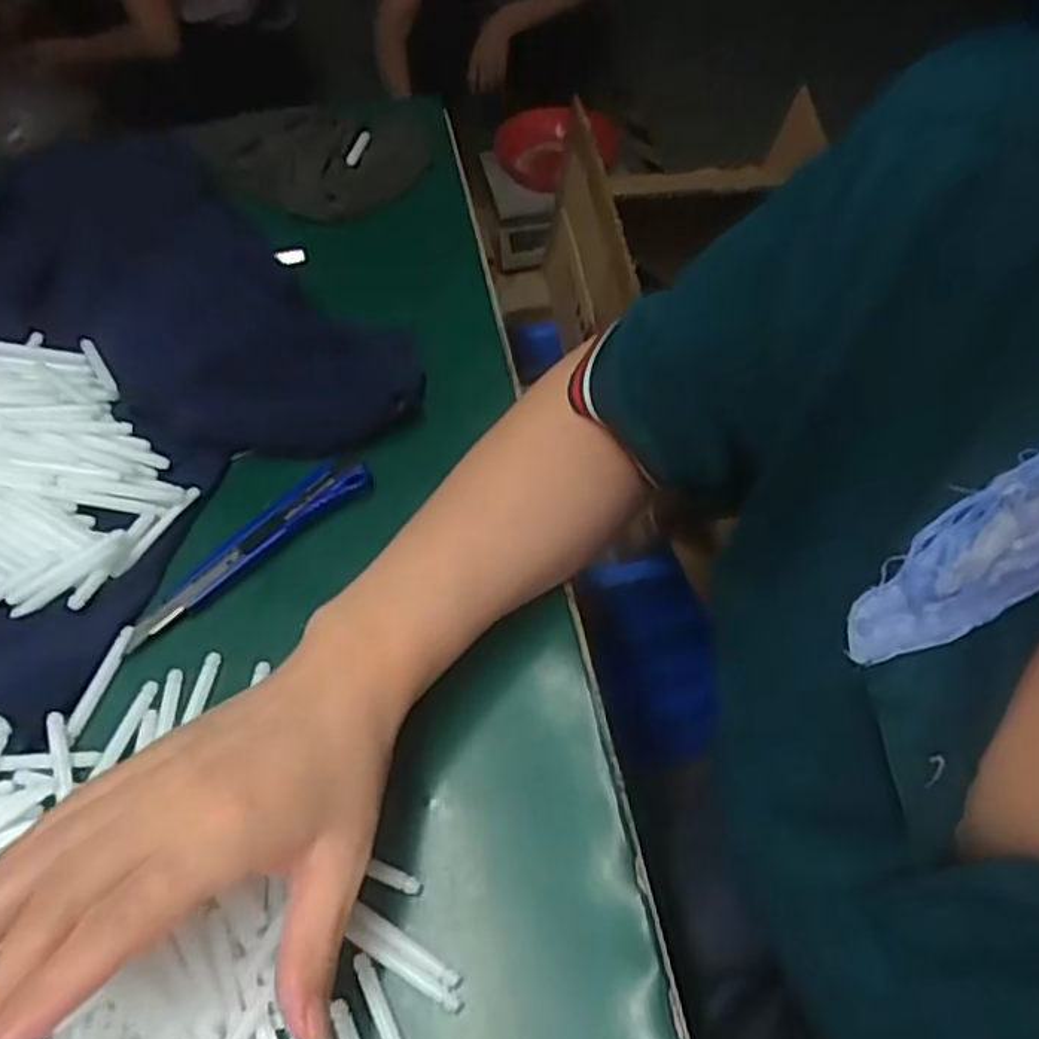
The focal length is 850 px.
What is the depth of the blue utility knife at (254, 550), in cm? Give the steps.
Edges: (128, 640), (370, 470)
True size across the view ~ 14.4 cm
Size in the image = sqrt((370 - 128)**2 + (640 - 470)**2) = 296 px
Depth = focal length * true size / size in the image = 850 * 14.4 / 296 = 41.4 cm
